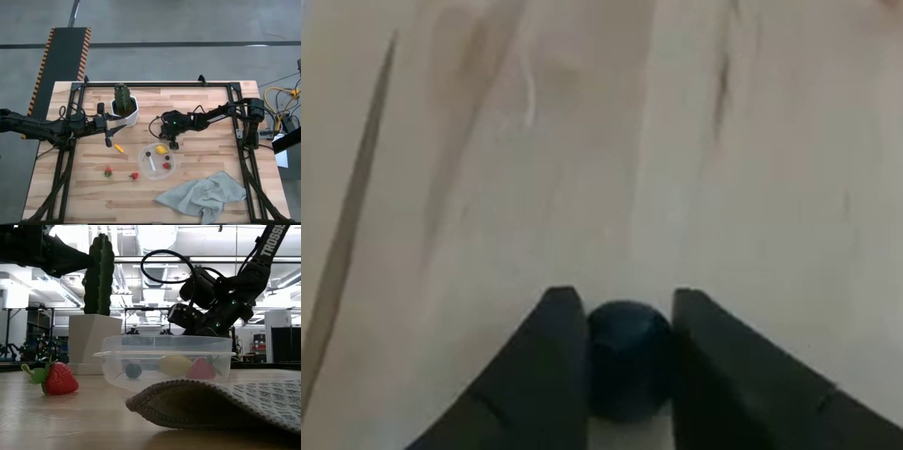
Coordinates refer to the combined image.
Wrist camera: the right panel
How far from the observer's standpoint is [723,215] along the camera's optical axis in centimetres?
12.4

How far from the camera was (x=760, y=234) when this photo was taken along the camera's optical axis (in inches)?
4.85

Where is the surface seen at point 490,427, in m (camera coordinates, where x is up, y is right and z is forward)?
(-0.017, -0.010, 0.068)

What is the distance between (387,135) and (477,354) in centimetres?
3.9

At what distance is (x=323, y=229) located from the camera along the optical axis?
0.392ft

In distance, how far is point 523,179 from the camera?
0.125 meters

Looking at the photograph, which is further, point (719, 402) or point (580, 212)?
point (580, 212)

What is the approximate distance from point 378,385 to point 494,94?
50 mm

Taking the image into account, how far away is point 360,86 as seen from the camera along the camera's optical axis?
0.129 m

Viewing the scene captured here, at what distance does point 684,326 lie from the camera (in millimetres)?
95

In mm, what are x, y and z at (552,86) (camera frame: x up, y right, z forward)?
(23, -8, 131)

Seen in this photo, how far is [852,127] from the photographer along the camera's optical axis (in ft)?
0.429

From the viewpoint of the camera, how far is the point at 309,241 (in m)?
0.119

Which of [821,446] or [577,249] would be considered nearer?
[821,446]

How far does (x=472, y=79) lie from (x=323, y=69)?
0.98 inches

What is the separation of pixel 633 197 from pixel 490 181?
0.074 ft

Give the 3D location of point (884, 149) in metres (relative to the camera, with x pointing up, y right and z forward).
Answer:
(0.012, 0.045, 0.130)

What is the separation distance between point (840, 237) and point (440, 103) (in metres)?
0.067

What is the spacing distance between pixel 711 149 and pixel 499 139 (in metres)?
0.034

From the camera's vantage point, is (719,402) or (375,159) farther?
(375,159)

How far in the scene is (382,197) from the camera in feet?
0.400
